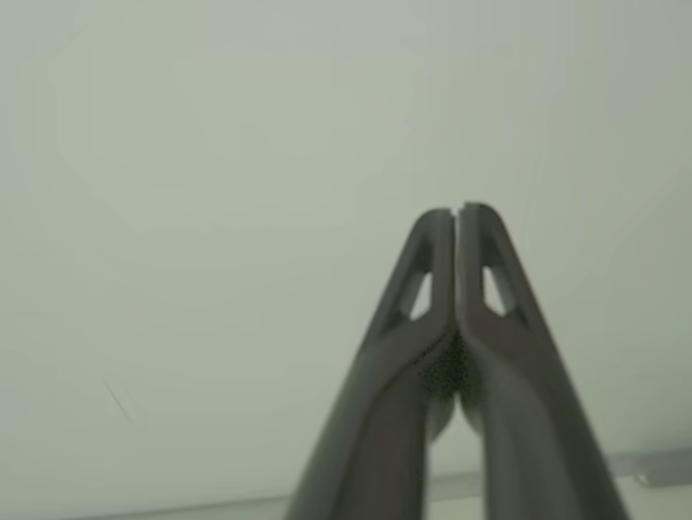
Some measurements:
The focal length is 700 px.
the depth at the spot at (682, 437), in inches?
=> 34.0 in
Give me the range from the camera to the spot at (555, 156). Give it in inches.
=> 24.0 in
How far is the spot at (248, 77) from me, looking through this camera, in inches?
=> 22.3 in
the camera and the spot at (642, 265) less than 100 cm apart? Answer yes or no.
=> Yes
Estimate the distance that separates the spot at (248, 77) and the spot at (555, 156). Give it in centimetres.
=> 27.2 cm
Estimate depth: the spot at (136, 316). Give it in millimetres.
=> 732 mm
